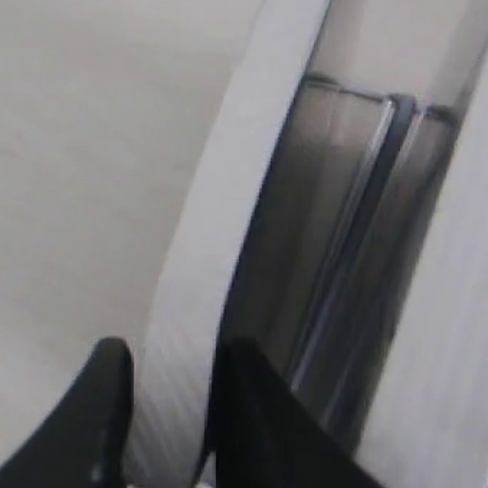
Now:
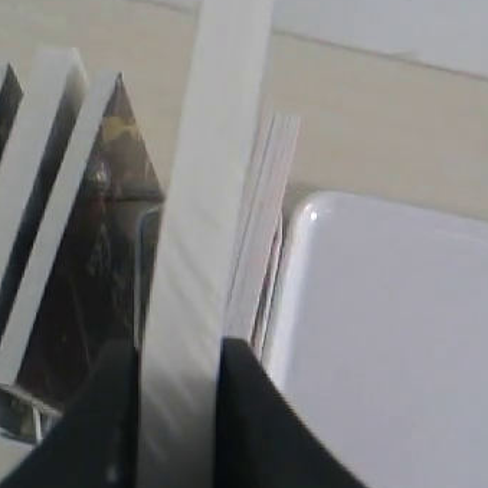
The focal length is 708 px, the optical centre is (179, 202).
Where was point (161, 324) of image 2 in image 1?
moved
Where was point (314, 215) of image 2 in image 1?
out of view
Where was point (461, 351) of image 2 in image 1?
out of view
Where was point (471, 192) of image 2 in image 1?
out of view
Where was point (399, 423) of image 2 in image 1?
out of view
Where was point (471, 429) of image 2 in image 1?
out of view
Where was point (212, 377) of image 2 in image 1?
on the gripper
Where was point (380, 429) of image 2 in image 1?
out of view
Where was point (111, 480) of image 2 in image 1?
on the gripper
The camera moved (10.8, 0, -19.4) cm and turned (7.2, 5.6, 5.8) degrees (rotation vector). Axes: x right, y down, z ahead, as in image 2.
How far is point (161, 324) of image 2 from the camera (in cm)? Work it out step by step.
Same point in image 1: it moved, so can't triangulate
Depth ≈ 10.1 cm
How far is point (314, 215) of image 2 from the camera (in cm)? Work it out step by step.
Same point in image 1: out of view, so can't triangulate
Depth ≈ 52.3 cm
